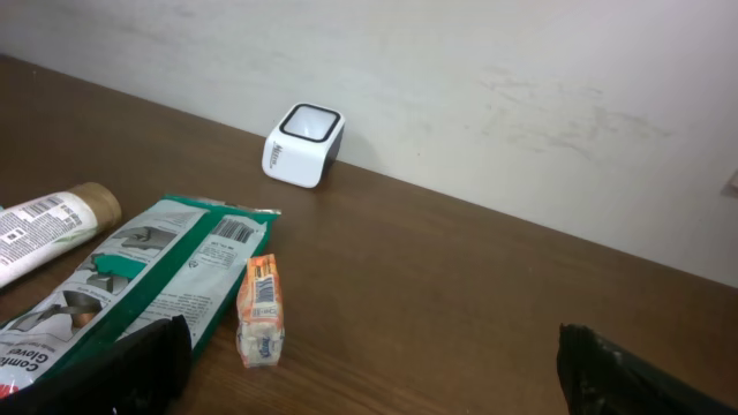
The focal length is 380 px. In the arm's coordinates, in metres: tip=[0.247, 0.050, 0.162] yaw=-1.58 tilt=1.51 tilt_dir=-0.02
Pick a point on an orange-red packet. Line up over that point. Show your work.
Orange-red packet: at (260, 336)
Spot straight below the gripper: below the image
Gap right in the image ~ -0.048 m
Gap up in the image ~ 0.119 m
Image right, in the arm's axes = (cos(yaw), sin(yaw)) = (cos(-1.58), sin(-1.58)) = (-0.009, -1.000)
Image up, in the arm's axes = (-sin(yaw), cos(yaw)) = (1.000, -0.009)
Move = gap right * image right + gap up * image up = -0.048 * (-0.009, -1.000) + 0.119 * (1.000, -0.009) = (0.119, 0.047) m
Target = tip + move = (0.247, 0.050) + (0.119, 0.047) = (0.366, 0.097) m
Distance to move = sqrt(0.119**2 + 0.047**2) = 0.128 m
Already lined up (within 0.02 m)? 0.128 >= 0.02, so no
